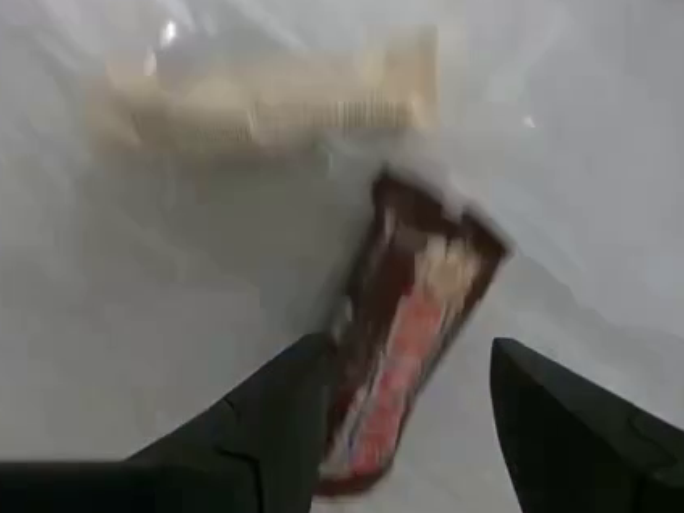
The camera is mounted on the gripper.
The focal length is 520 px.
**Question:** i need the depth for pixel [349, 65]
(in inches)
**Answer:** Approximately 5.1 in.

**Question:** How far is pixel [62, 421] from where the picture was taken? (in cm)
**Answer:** Approximately 14.7 cm.

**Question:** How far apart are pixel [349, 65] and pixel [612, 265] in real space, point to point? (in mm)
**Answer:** Approximately 103 mm.

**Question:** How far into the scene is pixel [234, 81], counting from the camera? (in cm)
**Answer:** Approximately 12.9 cm.

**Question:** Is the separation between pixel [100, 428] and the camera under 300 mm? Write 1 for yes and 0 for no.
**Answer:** 1

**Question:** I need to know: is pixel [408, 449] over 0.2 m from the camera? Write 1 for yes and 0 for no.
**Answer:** 0

